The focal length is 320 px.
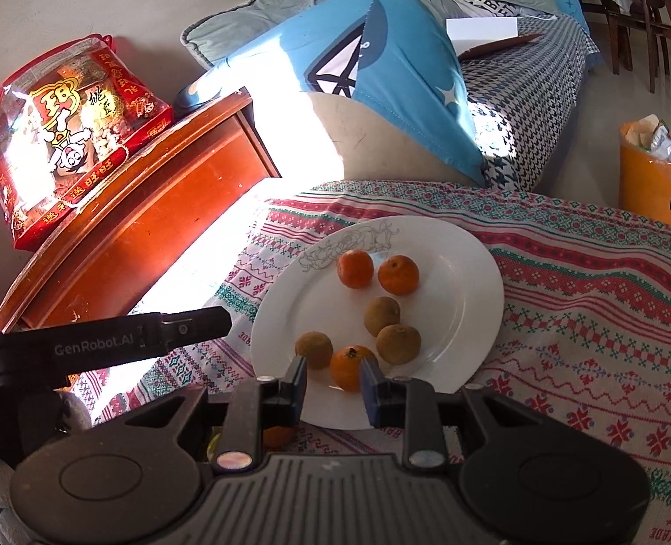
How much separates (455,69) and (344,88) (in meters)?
0.118

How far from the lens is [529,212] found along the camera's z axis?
254 mm

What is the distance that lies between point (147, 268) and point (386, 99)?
0.371m

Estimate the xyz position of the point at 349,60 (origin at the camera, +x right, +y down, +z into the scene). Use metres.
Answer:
(0.015, -0.213, 0.279)

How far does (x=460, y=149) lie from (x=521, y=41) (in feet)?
2.110

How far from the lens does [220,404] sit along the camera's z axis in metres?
0.084

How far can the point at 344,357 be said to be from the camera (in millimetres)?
200

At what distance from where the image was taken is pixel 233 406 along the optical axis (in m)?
0.076

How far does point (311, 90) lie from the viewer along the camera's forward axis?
1.120 feet

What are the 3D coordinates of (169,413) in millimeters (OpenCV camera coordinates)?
(-44, 37, 73)

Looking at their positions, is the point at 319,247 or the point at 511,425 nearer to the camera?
the point at 511,425

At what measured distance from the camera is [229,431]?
64mm

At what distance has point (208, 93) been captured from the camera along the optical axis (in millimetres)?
481

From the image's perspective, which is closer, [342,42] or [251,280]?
[342,42]

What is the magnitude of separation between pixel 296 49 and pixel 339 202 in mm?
190

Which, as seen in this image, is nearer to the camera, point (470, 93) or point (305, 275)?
point (305, 275)

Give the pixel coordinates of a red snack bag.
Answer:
(71, 137)

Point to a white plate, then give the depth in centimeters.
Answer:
[458, 277], 23.6 centimeters

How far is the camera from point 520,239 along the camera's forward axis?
0.235 metres
